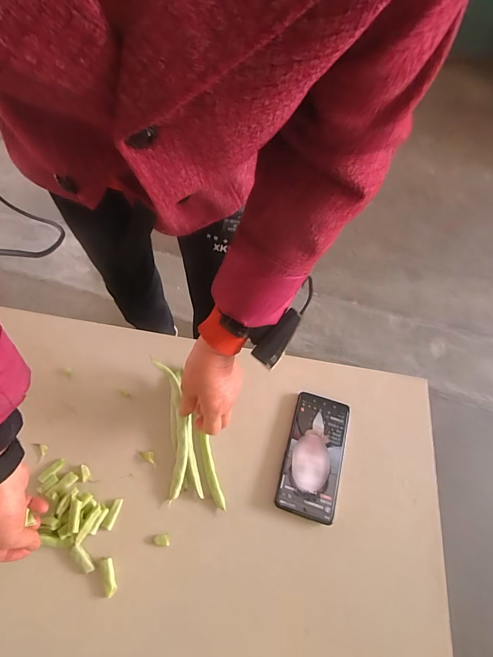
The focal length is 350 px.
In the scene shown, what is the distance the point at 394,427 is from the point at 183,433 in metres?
0.308

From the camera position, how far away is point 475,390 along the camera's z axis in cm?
114.9

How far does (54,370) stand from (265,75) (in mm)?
482

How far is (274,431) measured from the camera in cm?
50.8

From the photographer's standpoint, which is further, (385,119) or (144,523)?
(144,523)

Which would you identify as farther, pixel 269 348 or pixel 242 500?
pixel 242 500

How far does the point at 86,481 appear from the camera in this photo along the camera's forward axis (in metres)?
0.444

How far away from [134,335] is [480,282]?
1312mm

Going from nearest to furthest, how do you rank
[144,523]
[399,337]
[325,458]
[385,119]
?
[385,119] → [144,523] → [325,458] → [399,337]

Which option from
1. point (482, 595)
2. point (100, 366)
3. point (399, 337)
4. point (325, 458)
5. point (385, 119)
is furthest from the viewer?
point (399, 337)

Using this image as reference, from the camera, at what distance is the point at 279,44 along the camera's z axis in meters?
0.176

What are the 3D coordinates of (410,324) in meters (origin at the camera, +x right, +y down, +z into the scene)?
(0.547, -0.005, 1.243)

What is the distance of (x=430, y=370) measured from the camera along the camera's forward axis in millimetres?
1148

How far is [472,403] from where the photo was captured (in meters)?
1.128

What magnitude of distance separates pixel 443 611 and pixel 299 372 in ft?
1.080

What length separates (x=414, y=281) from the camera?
1.365 metres

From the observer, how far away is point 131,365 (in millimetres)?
531

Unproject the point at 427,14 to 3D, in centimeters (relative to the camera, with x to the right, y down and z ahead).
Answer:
(9.8, -17.0, 21.0)

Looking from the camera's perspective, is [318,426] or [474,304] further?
[474,304]

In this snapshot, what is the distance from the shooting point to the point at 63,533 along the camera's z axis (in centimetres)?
39.8

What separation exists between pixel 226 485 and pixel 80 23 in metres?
0.464

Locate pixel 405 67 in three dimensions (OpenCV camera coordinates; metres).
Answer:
(0.098, -0.162, 0.237)

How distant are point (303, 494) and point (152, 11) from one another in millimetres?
474
